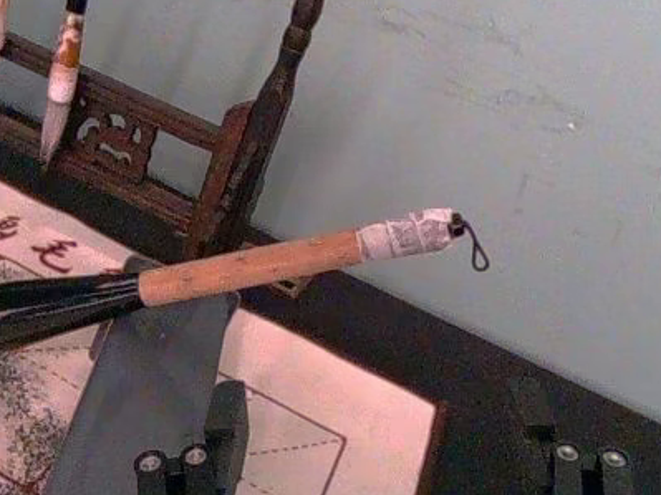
range to the point at column 254, row 406 (cm): 32.3
the point at column 320, row 83 depth (cm): 41.0
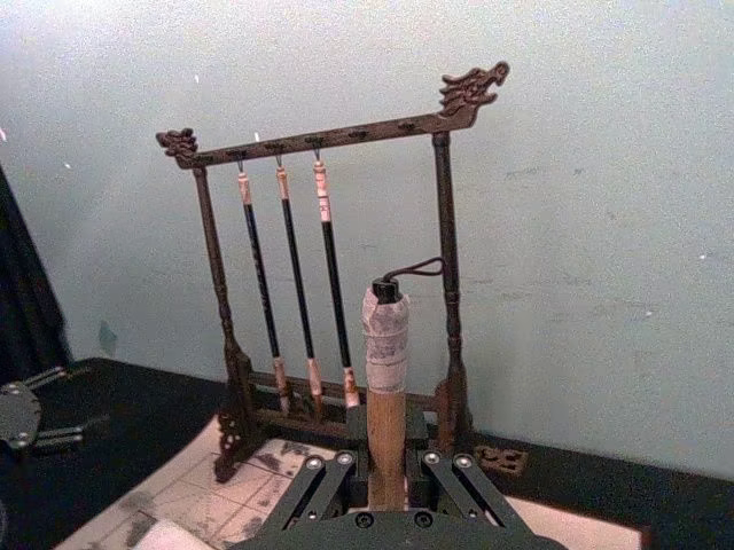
range to the point at column 125, row 406 (cm): 69.2
the point at column 690, row 257 depth (cm): 37.2
